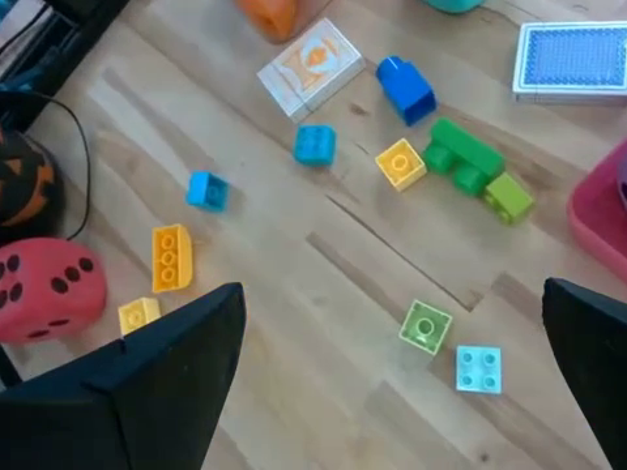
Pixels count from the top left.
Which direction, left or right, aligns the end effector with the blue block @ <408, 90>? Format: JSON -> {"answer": "right"}
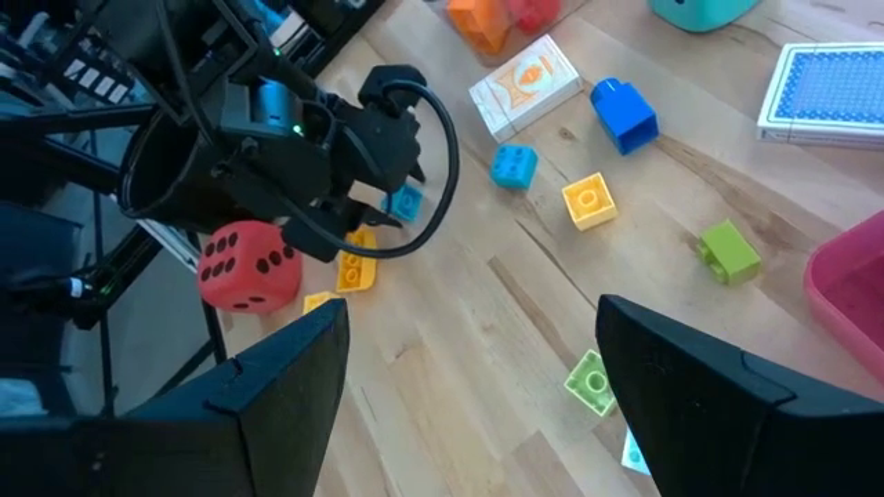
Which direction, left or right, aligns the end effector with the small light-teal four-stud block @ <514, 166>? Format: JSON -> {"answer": "right"}
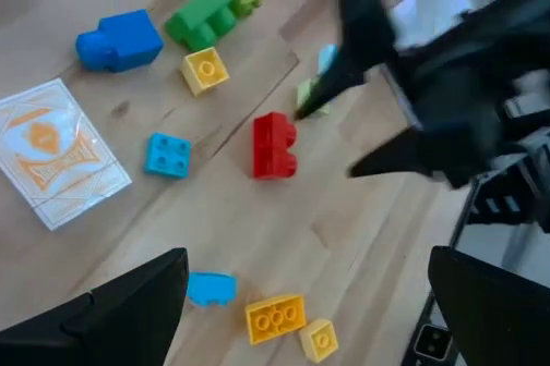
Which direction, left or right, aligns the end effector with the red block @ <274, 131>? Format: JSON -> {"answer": "left"}
